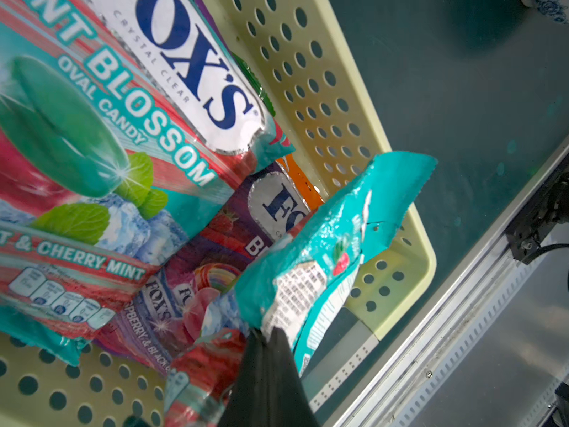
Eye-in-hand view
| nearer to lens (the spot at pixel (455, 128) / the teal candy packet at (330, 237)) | the teal candy packet at (330, 237) |
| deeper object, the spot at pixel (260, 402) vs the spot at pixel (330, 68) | the spot at pixel (330, 68) |
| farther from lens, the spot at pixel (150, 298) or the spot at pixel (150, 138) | the spot at pixel (150, 298) |
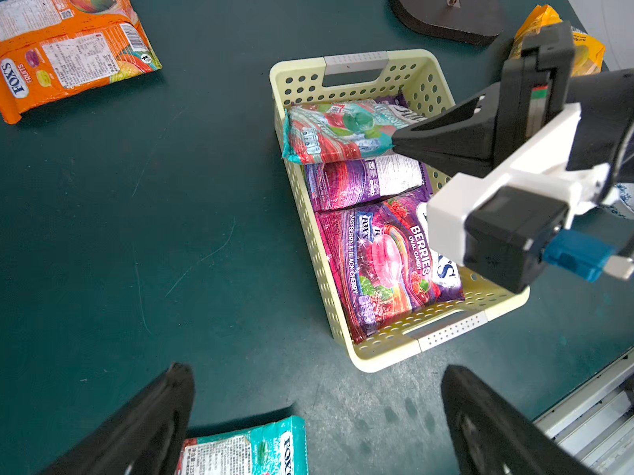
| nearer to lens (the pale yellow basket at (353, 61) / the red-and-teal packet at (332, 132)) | the red-and-teal packet |
